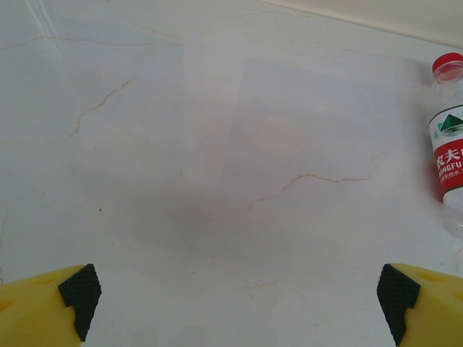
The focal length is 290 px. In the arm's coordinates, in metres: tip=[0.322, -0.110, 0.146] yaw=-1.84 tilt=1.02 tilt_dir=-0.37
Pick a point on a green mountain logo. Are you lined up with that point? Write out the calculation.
Green mountain logo: pixel (452, 126)
Where the gripper would land if lowered straight down: (206, 317)
Error right in the picture ≈ 0.232 m
Error up in the picture ≈ 0.167 m
Picture right, in the arm's axes = (cos(yaw), sin(yaw)) = (cos(-1.84), sin(-1.84)) = (-0.266, -0.964)
Picture up, in the arm's axes = (-sin(yaw), cos(yaw)) = (0.964, -0.266)
Move = error right × picture right + error up × picture up = 0.232 × (-0.266, -0.964) + 0.167 × (0.964, -0.266) = (0.099, -0.268) m
Goal = tip + move = (0.322, -0.110) + (0.099, -0.268) = (0.421, -0.378) m
Distance to move = √(0.099² + (-0.268)²) = 0.286 m
Lined up (within 0.02 m)? 0.286 ≥ 0.02, so no
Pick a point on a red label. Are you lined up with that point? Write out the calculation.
Red label: pixel (449, 155)
Where the gripper would land if lowered straight down: (206, 317)
Error right in the picture ≈ 0.224 m
Error up in the picture ≈ 0.137 m
Picture right, in the arm's axes = (cos(yaw), sin(yaw)) = (cos(-1.84), sin(-1.84)) = (-0.266, -0.964)
Picture up, in the arm's axes = (-sin(yaw), cos(yaw)) = (0.964, -0.266)
Move = error right × picture right + error up × picture up = 0.224 × (-0.266, -0.964) + 0.137 × (0.964, -0.266) = (0.072, -0.252) m
Goal = tip + move = (0.322, -0.110) + (0.072, -0.252) = (0.394, -0.362) m
Distance to move = √(0.072² + (-0.252)²) = 0.262 m
Lined up (within 0.02 m)? 0.262 ≥ 0.02, so no
